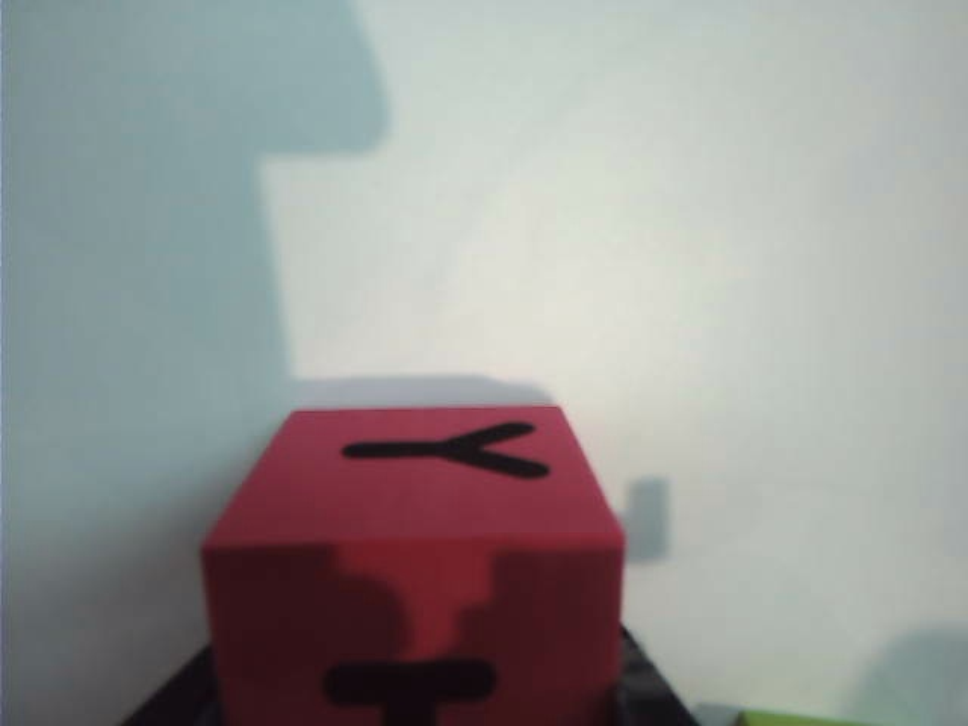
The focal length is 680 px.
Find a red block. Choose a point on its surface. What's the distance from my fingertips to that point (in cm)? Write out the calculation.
Where the fingertips would meet: pixel (429, 640), depth ~ 9.5 cm
Red block: pixel (415, 563), depth ~ 8.0 cm
Ahead = object depth - fingertip depth = 8.0 - 9.5 = -1.5 cm
Right of the fingertips ~ 0.0 cm
Down from the fingertips ~ -1.5 cm
Total distance = sqrt(ahead**2 + right**2 + down**2) = sqrt((-1.5)**2 + 0.0**2 + (-1.5)**2) = 2.1 cm
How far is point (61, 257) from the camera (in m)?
0.118
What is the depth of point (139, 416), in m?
0.127
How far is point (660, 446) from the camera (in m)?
0.139
